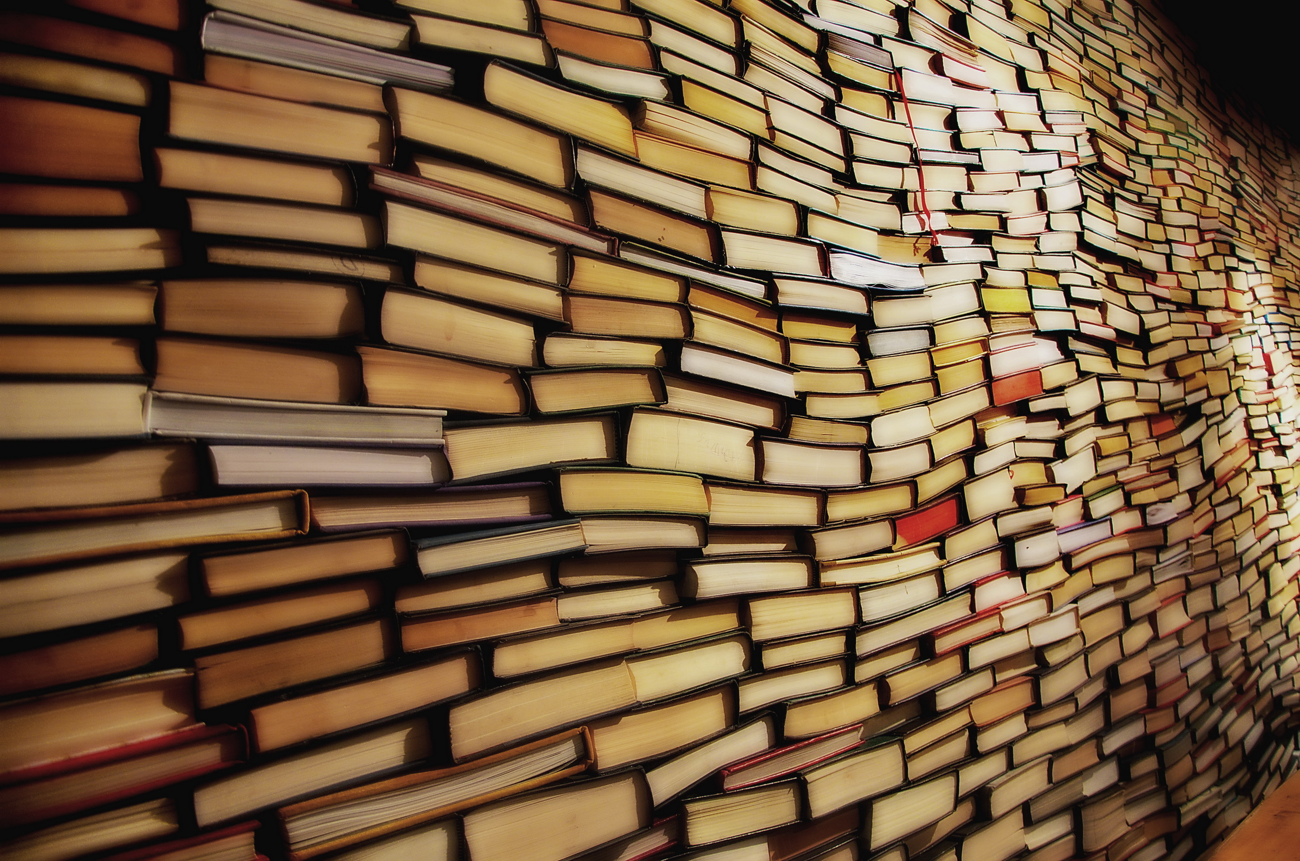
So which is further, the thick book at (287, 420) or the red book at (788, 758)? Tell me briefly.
That would be the red book.
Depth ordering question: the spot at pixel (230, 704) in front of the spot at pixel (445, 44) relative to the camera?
Yes.
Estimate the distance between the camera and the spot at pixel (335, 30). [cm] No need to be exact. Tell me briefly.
71 centimetres.
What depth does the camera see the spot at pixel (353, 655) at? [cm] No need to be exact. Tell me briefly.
Estimated at 66 centimetres.
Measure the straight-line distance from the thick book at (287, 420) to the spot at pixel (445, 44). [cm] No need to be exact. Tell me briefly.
Close to 39 centimetres.
